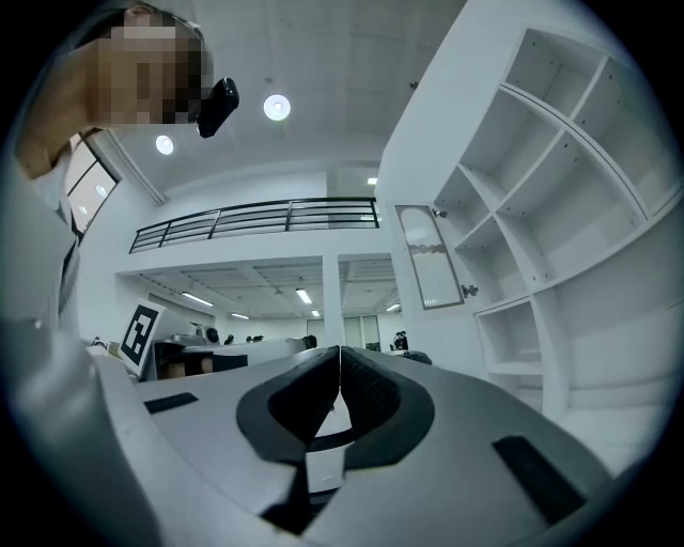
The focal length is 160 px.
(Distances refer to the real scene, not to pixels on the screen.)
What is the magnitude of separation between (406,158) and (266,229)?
233.3cm

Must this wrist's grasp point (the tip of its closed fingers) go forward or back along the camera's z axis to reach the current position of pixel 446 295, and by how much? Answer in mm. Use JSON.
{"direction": "forward", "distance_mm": 498}

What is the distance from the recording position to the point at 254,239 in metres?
2.301

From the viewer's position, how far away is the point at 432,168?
108.4 cm

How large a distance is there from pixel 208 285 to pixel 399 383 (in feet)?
15.458

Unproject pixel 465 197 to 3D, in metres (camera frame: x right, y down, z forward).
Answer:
(0.702, -0.415, 0.750)

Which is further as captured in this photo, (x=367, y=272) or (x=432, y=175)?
(x=367, y=272)

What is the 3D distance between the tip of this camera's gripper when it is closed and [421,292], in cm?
60.0

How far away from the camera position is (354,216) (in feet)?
9.034

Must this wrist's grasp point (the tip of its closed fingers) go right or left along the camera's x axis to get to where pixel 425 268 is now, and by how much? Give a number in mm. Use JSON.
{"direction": "right", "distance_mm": 366}

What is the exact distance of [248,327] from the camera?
462.2cm

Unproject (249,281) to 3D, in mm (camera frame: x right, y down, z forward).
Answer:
(-2012, 257, 3219)

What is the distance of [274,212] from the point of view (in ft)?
8.894

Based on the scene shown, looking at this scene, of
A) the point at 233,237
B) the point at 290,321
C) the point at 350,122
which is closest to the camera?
the point at 233,237

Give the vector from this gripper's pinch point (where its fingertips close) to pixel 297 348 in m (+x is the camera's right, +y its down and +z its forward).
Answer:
(-0.029, 0.010, 0.012)

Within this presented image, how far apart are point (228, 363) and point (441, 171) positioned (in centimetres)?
144.5

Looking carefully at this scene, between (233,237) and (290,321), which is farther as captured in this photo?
(290,321)

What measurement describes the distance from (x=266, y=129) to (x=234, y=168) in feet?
3.862

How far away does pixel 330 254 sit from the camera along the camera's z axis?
220.1 cm

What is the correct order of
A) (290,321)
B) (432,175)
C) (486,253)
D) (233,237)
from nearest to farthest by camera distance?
(486,253), (432,175), (233,237), (290,321)

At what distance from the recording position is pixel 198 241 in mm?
2287

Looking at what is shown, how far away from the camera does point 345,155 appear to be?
3.193 m

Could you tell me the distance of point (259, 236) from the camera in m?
2.320

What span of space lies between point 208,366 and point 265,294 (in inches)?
166.93

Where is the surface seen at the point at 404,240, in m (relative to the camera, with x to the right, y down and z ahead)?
(0.283, -0.132, 0.709)

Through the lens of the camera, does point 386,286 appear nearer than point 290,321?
Yes

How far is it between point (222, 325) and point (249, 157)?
200.97 inches
